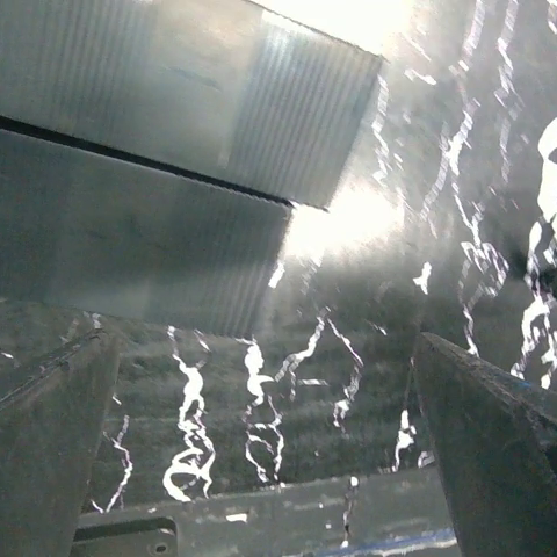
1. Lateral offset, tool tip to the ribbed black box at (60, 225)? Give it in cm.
Left by 7.9 centimeters
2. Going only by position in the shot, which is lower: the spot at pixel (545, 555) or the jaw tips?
The spot at pixel (545, 555)
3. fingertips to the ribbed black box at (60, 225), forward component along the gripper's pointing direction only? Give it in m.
About 0.058 meters
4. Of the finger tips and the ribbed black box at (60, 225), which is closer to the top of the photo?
The ribbed black box at (60, 225)
